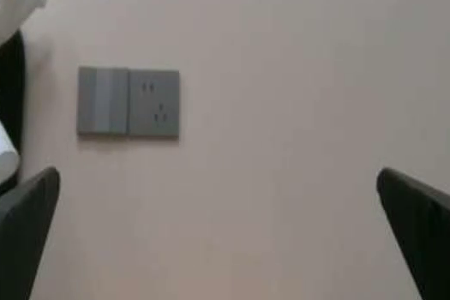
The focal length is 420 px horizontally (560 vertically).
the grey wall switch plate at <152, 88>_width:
3.5 inches
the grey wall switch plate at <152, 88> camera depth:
29.0 inches
